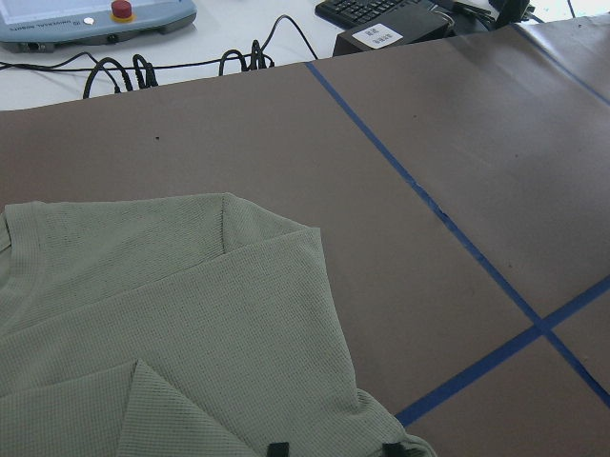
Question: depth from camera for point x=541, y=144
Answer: That's 53.7 cm.

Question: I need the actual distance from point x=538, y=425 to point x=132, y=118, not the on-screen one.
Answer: 43.6 cm

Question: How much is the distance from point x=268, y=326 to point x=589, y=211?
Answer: It's about 37.5 cm.

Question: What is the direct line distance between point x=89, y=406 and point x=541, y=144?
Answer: Estimated: 54.0 cm.

